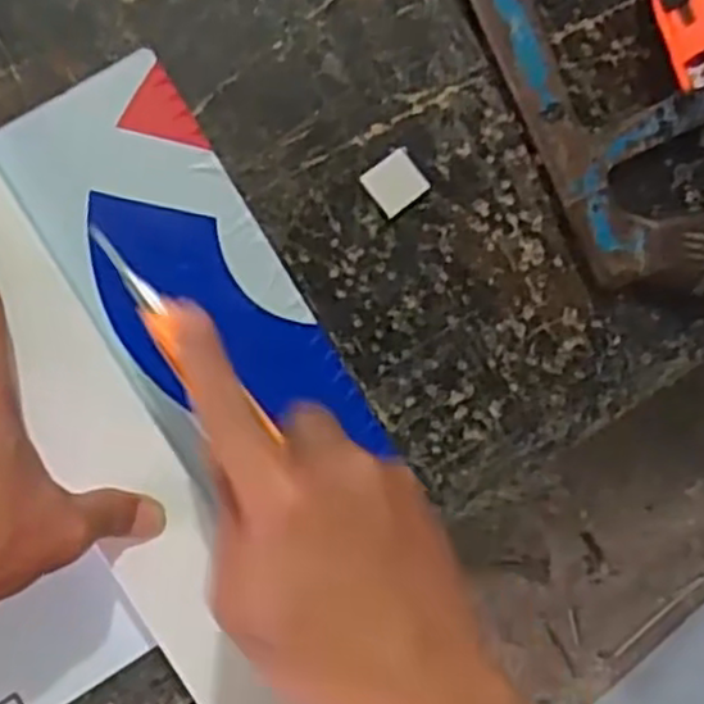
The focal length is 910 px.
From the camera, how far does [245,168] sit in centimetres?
44.1

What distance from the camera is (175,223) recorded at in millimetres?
433

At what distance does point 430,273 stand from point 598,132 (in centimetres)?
11.4

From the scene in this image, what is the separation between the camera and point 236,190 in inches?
17.26

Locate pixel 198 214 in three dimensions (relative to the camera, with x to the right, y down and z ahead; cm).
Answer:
(-7.4, -6.6, 43.5)

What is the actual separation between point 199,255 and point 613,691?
116.3 cm

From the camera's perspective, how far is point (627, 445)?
4.420ft

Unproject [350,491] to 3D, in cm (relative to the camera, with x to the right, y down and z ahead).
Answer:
(-0.1, 4.7, 30.4)

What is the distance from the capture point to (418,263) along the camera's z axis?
1.507ft

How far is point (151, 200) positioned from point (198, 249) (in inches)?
1.26

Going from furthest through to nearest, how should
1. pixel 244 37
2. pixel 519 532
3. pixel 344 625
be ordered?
pixel 519 532 > pixel 244 37 > pixel 344 625

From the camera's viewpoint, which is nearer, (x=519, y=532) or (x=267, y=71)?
(x=267, y=71)

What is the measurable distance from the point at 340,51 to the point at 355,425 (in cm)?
18.4

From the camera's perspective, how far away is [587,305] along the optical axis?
1.557 ft

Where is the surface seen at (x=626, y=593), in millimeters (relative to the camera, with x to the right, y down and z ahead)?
(404, 355, 1361)

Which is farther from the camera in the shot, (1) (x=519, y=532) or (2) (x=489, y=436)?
(1) (x=519, y=532)

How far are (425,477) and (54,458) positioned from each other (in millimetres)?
180

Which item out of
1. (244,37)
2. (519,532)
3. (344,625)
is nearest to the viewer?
(344,625)

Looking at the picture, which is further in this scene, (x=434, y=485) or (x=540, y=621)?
(x=540, y=621)

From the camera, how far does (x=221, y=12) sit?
0.440 m

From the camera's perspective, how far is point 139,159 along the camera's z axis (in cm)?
43.0

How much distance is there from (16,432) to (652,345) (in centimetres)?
31.9

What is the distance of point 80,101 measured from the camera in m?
0.425
